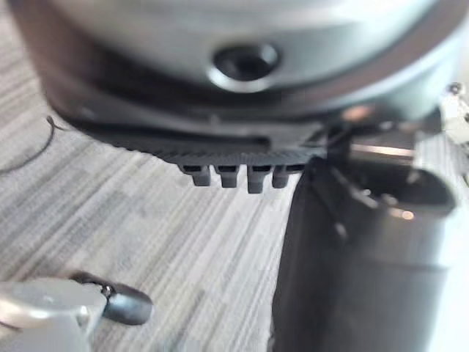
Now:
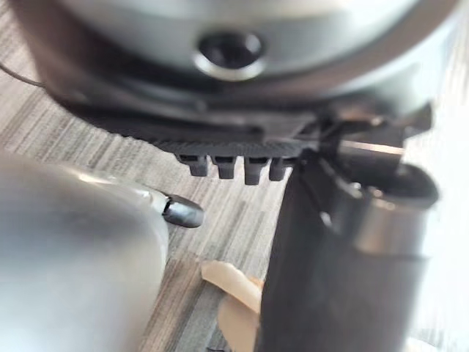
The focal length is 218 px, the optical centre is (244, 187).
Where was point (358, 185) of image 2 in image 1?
moved
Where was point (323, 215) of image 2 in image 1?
moved
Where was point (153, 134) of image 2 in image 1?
on the gripper
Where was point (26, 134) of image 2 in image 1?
out of view
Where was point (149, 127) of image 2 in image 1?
on the gripper
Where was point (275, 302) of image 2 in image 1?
on the gripper
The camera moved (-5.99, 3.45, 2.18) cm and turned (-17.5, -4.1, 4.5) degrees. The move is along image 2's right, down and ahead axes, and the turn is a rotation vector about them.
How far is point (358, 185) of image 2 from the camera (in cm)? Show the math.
In image 1: it moved, so can't triangulate
Depth: about 4.8 cm
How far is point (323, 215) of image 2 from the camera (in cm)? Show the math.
In image 1: it moved, so can't triangulate
Depth: about 5.0 cm
